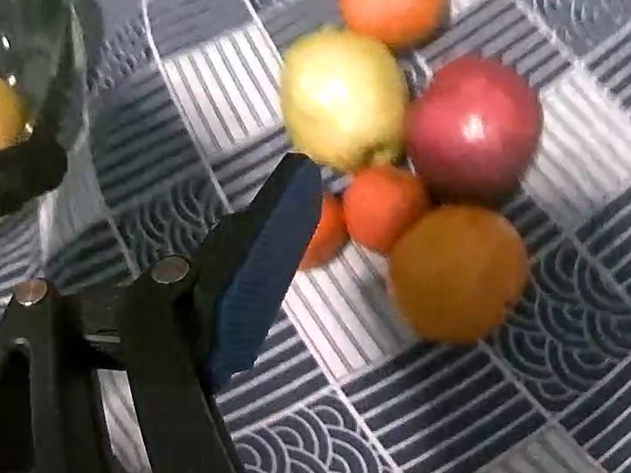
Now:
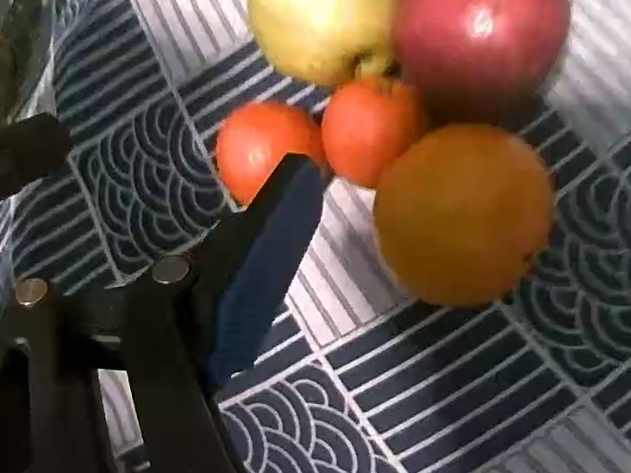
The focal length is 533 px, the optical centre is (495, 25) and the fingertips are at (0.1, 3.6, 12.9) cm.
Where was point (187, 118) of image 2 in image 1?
[219, 190]
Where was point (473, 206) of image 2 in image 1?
[467, 260]
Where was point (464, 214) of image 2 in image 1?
[460, 270]
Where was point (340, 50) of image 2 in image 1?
[359, 143]
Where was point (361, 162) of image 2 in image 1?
[374, 233]
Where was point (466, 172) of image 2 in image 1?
[461, 236]
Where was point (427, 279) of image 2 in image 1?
[430, 318]
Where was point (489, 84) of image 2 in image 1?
[478, 174]
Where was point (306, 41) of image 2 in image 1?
[332, 135]
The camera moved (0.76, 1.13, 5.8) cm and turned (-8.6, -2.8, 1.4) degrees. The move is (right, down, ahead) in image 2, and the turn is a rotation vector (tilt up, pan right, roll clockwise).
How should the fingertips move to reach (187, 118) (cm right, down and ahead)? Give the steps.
Same point in image 1: (219, 190)
Lens distortion: noticeable, but triangulation still works here
With the camera's turn undone = (219, 190) rotated by (8.6, 2.8, -1.4) degrees = (263, 109)
Parallax in x = 263 - 187 = 76 px
Pixels from centre = 263 - 495 = -232 px
Depth = (focal length × move right - pixels from centre × move ahead) / parallax = (533 × 0.76 - (-232) × 5.8) / 76 = (405.08 - (-1345.6)) / 76 = 1750.68 / 76 = 23.0 cm
Right of the camera ≈ -15.3 cm
Down from the camera ≈ 4.7 cm
From the fingertips = (right, down, depth) - fingertips = (-15.3, 4.7, 23.0) - (0.1, 3.6, 12.9) = (-15.4, 1.1, 10.1) cm
Between the fingers? no
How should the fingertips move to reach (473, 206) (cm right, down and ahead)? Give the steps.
Same point in image 1: (467, 260)
Lens distortion: too large to triangulate
Depth by eye ≈ 15.6 cm
Right of the camera ≈ -0.7 cm
Down from the camera ≈ 5.5 cm
From the fingertips = (right, down, depth) - fingertips = (-0.7, 5.5, 15.6) - (0.1, 3.6, 12.9) = (-0.8, 1.9, 2.7) cm
Between the fingers? no
